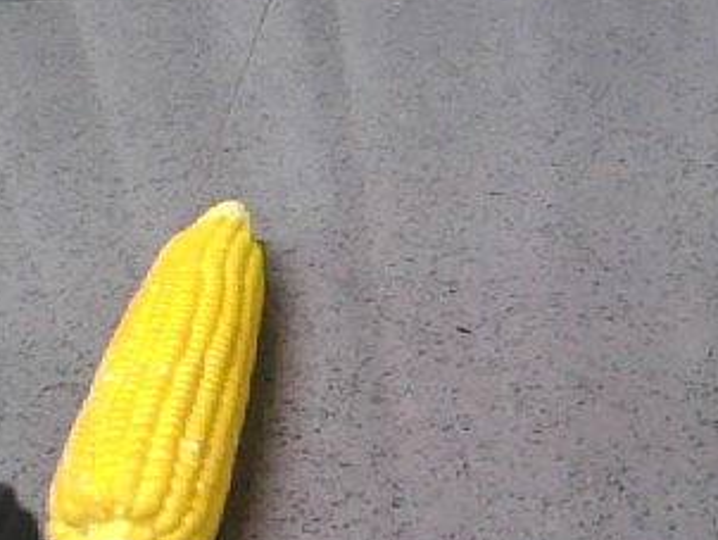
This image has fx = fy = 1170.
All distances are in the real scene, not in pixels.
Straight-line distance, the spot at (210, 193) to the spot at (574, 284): 7.1 inches.
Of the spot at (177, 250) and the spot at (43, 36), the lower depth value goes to the spot at (177, 250).
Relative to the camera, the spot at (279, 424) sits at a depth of 16.1 inches.
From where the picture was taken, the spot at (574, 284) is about 17.9 inches away.
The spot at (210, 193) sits 21.4 inches from the camera.
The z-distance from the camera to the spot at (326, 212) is 20.4 inches.
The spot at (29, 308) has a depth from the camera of 19.0 inches.
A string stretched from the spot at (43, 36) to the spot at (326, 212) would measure 11.4 inches.
